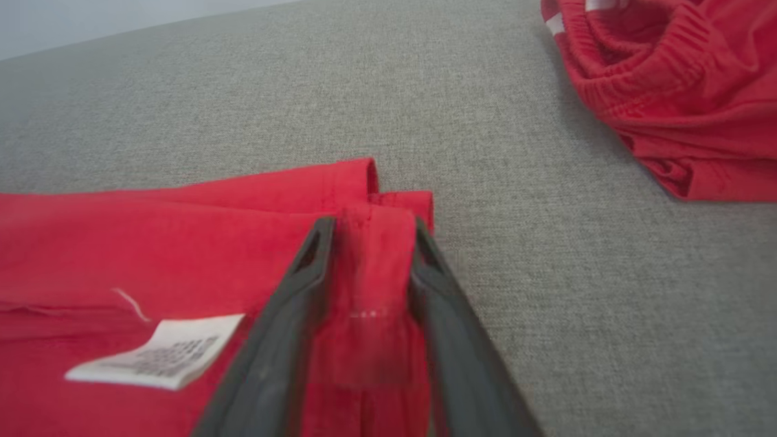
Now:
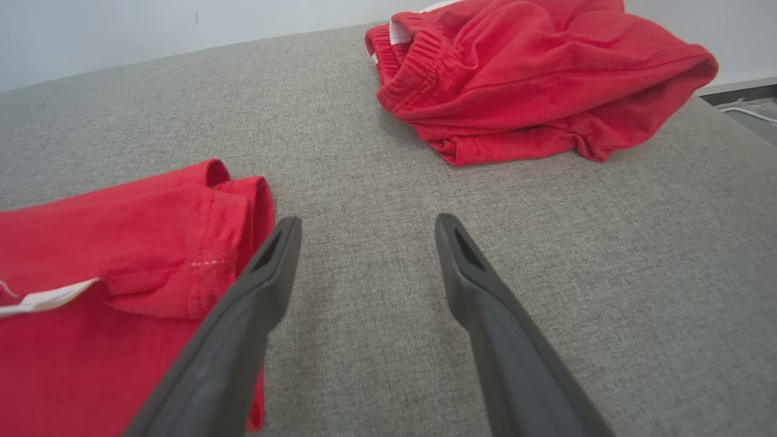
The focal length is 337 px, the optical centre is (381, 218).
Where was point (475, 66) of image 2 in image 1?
[754, 66]
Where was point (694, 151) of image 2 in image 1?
out of view
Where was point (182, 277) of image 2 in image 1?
[347, 331]
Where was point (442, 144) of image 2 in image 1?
[664, 166]
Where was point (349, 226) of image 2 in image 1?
[531, 267]
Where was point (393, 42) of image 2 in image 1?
[590, 8]
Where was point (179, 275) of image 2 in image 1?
[344, 327]
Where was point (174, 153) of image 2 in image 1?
[306, 132]
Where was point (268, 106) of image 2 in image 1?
[411, 80]
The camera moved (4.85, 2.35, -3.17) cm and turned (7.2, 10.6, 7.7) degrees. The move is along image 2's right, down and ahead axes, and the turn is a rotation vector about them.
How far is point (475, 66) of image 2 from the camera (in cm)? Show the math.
Match in image 1: (754, 66)
Lens distortion: too large to triangulate
Depth by eye ≈ 16.1 cm
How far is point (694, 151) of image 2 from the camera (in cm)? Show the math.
Match in image 1: out of view, so can't triangulate
Depth by eye ≈ 18.2 cm
